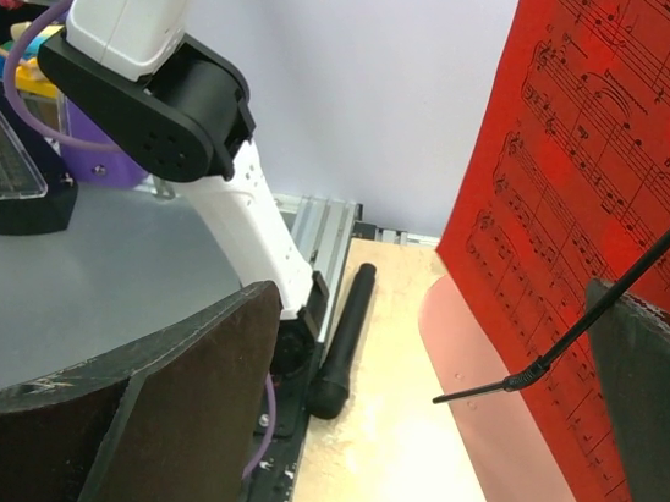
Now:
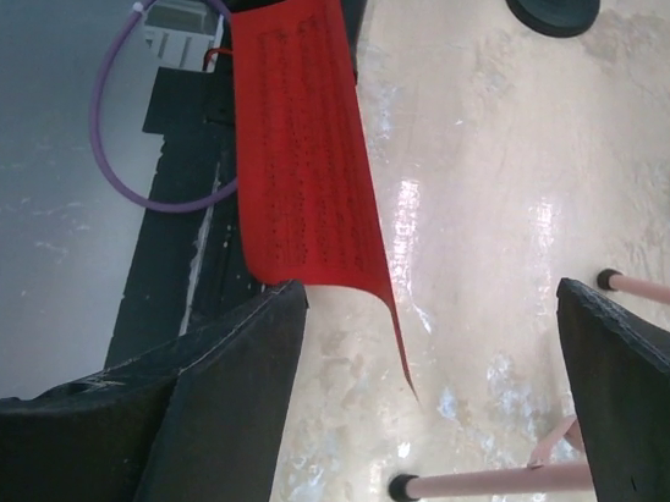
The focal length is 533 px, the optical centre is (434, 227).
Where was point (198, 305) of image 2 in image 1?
out of view
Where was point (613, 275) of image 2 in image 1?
out of view
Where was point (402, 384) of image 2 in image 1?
out of view
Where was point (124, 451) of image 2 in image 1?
on the gripper
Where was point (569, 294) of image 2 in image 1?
on the gripper
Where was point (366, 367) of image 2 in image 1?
out of view
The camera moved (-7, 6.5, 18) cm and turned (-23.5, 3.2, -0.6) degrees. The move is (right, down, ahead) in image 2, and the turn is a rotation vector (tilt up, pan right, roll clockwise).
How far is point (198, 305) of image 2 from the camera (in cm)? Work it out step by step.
In image 1: out of view, so can't triangulate
Depth ≈ 40.5 cm
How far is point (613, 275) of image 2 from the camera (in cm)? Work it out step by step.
In image 1: out of view, so can't triangulate
Depth ≈ 45.4 cm
